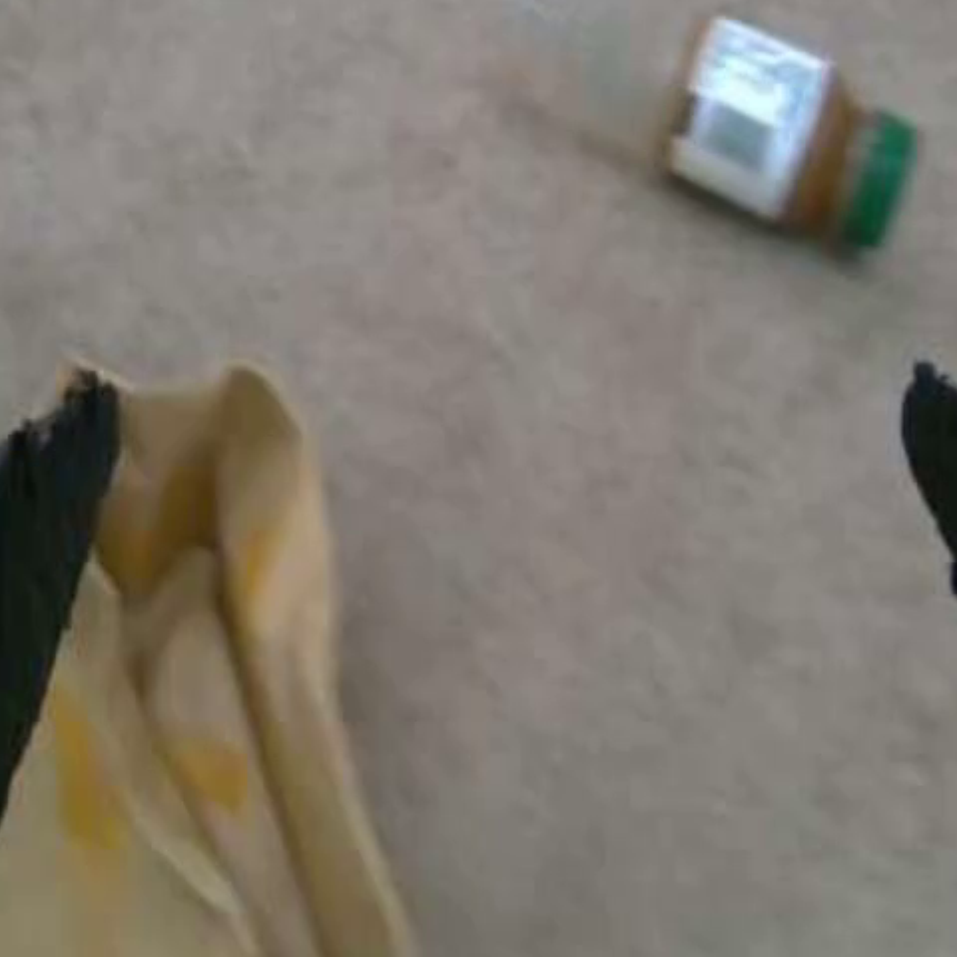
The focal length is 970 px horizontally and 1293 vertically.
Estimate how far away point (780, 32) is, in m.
0.48
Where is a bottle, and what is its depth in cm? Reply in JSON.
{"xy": [714, 102], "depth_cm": 37.7}
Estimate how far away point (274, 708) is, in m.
0.23
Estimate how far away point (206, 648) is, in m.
0.26
